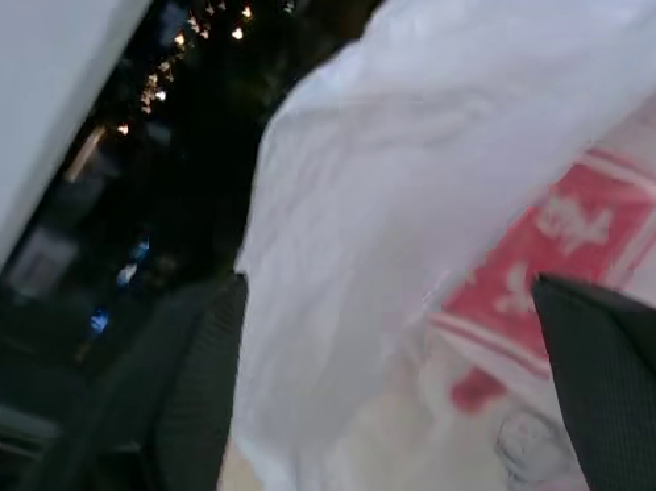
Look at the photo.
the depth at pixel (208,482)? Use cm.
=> 7.6 centimeters.
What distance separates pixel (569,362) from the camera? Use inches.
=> 3.5 inches.
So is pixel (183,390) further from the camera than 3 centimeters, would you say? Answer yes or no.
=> Yes.
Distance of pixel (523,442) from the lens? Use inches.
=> 8.8 inches.
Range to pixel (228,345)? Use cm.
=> 8.8 centimeters.
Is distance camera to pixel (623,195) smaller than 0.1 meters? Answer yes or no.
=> No.
